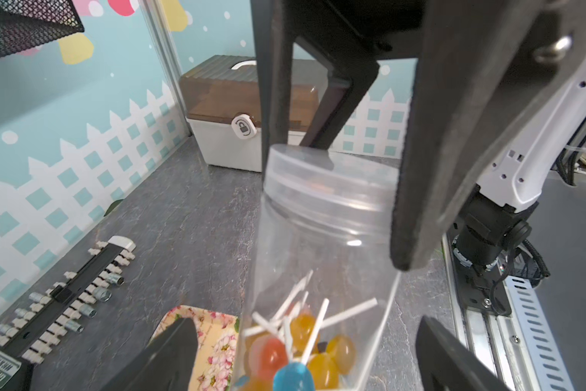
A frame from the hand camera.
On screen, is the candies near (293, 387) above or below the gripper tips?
below
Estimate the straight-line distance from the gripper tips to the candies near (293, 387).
1.6 centimetres
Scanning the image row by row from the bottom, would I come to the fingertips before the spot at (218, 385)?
no
